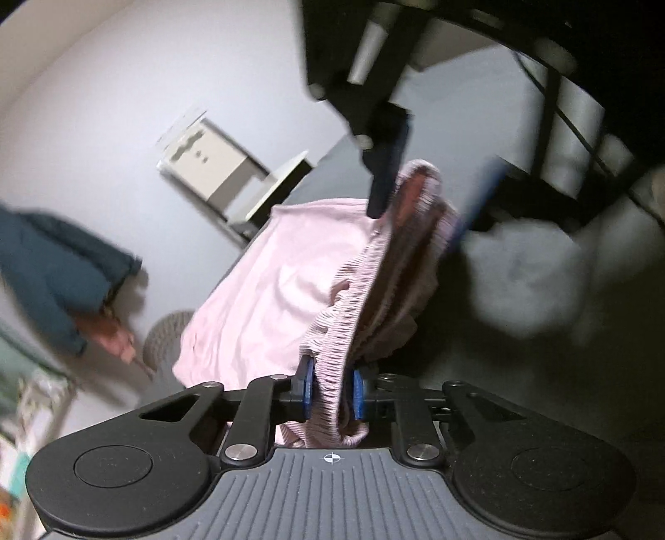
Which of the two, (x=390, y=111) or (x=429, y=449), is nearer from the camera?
(x=429, y=449)

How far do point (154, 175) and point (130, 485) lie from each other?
1.70 m

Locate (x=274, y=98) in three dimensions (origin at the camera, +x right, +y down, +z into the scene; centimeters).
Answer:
(-34.8, -116.1, 158.6)

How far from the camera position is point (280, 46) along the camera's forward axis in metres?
1.53

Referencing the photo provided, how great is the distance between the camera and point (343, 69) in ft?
0.26

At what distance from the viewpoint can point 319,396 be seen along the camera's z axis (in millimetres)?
114

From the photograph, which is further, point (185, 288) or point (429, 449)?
point (185, 288)

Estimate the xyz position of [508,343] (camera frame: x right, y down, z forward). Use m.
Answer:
(0.078, 0.022, 0.123)

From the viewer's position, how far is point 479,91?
0.31 metres

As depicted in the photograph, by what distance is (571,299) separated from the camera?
110 mm

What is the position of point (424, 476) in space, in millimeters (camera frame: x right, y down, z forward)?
(18, 37, 53)

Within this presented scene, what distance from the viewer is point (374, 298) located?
12.9cm

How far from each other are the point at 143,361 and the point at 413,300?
169.3 centimetres

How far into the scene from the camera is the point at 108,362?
1.26 m

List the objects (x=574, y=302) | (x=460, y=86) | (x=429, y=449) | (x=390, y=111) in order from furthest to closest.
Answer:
(x=460, y=86), (x=574, y=302), (x=390, y=111), (x=429, y=449)

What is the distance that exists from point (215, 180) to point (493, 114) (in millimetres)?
1465

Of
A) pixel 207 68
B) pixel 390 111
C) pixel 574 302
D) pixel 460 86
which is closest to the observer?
pixel 390 111

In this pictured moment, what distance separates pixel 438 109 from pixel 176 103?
5.255 ft

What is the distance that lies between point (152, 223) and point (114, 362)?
2.411ft

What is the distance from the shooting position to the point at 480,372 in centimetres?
12.5

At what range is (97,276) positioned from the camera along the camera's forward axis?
3.351 feet

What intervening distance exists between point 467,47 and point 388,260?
2538mm

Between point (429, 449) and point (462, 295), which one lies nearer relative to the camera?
point (429, 449)
